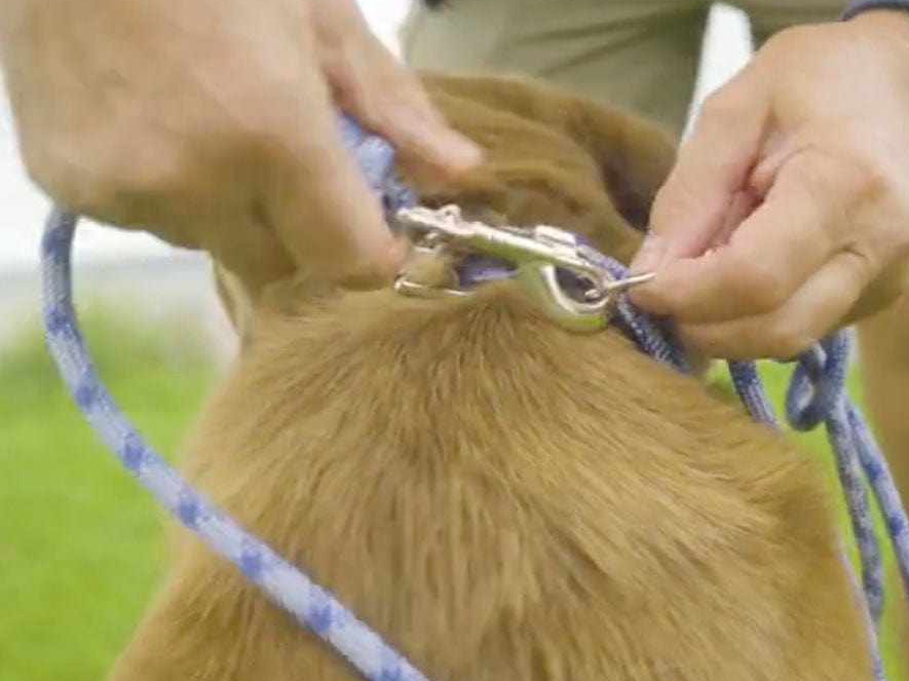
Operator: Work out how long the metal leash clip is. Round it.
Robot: 3 inches
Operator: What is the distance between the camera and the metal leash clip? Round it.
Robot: 33 inches
